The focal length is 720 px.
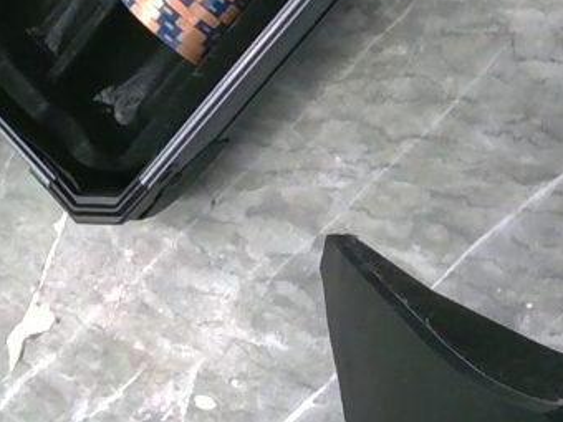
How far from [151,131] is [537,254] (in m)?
0.135

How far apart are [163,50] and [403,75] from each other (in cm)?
8.5

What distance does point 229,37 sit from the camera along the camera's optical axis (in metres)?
0.230

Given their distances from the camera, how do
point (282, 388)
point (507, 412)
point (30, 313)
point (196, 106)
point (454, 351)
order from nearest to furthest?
point (507, 412) → point (454, 351) → point (196, 106) → point (282, 388) → point (30, 313)

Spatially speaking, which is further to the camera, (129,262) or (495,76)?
(129,262)

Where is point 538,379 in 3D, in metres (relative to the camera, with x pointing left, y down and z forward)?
(-0.026, 0.017, 0.080)

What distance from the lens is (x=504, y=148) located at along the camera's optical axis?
0.823ft

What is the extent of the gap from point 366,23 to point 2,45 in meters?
0.133

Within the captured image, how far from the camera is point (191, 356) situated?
0.286m

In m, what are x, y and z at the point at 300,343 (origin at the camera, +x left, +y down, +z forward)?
(-0.006, 0.049, 0.274)

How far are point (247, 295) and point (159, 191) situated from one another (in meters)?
0.061

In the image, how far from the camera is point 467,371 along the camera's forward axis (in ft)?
0.269

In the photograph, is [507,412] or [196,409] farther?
[196,409]

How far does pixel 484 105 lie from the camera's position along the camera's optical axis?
251 millimetres

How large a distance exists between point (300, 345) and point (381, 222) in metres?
0.055

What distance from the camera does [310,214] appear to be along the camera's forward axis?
0.269 meters

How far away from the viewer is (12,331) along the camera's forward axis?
0.305 meters

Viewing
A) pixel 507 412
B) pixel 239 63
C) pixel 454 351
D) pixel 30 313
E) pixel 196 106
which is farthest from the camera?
pixel 30 313

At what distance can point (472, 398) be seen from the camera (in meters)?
0.076

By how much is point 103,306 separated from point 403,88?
147 millimetres

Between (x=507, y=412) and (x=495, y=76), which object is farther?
(x=495, y=76)

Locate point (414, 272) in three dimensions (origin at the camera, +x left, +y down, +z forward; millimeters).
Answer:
(-45, 21, 262)

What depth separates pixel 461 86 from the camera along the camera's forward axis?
25.2 centimetres
